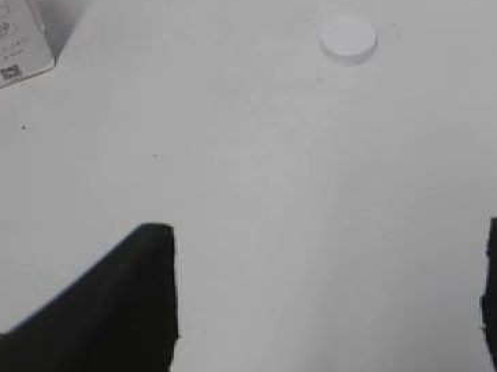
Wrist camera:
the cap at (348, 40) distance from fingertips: 353 mm
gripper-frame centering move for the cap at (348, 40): right by 15 mm and down by 63 mm
